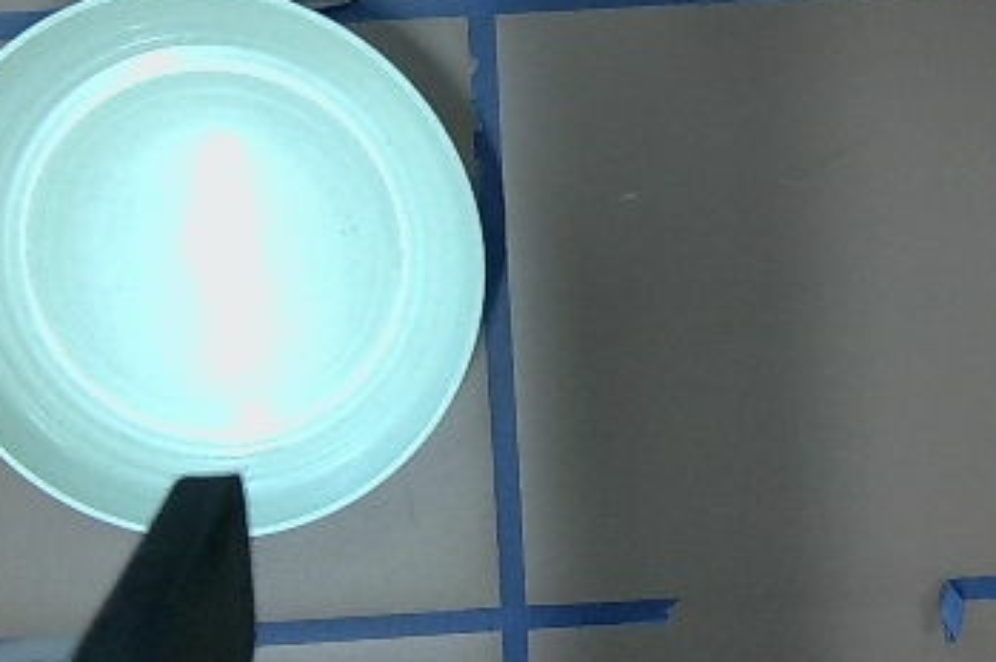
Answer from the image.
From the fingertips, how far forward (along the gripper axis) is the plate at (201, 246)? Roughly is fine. 31 centimetres
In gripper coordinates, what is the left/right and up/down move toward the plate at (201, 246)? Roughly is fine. left 14 centimetres and down 5 centimetres
